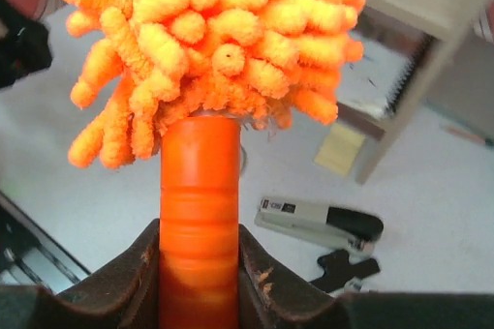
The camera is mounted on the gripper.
### Need to know how long the stapler at (x=325, y=224) is before moving on. Use mm. Use a full sentence.
The span of the stapler at (x=325, y=224) along its longest direction is 143 millimetres.

### Can you tell me which is farther away, the ribbed orange handle at (x=200, y=146) or the stapler at (x=325, y=224)? Use a full sentence.
Ranking the ribbed orange handle at (x=200, y=146) and the stapler at (x=325, y=224) by depth, the farther comes out as the stapler.

